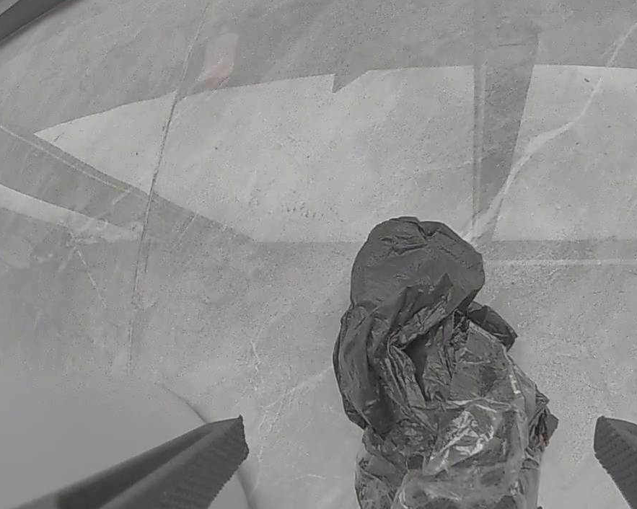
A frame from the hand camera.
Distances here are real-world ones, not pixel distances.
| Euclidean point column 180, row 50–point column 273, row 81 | 12.2 cm |
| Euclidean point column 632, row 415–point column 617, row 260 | 8.7 cm |
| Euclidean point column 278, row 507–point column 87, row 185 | 30.4 cm |
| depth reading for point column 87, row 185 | 32.5 cm |
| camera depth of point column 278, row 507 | 20.8 cm |
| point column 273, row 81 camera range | 27.0 cm |
